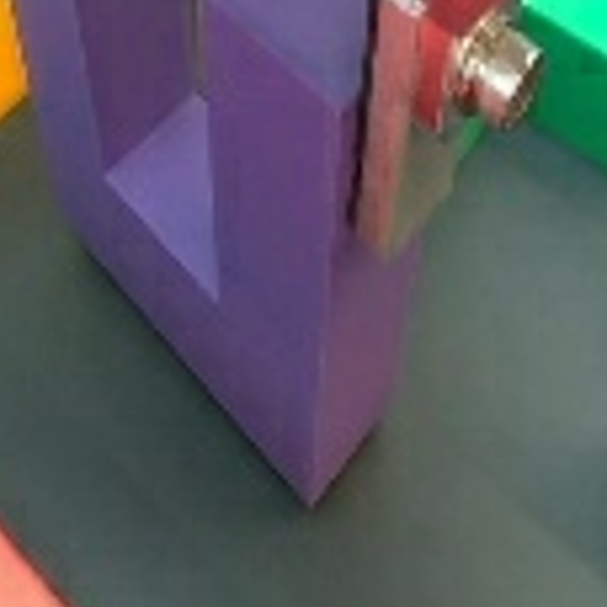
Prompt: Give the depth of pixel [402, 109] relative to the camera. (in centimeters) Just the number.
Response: 12.5

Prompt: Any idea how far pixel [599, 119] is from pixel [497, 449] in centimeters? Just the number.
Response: 8.6

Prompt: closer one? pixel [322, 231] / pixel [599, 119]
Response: pixel [322, 231]

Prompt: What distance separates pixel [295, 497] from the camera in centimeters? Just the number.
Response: 20.7

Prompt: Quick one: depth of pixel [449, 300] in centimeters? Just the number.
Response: 23.5

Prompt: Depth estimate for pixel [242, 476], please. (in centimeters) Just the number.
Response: 20.9

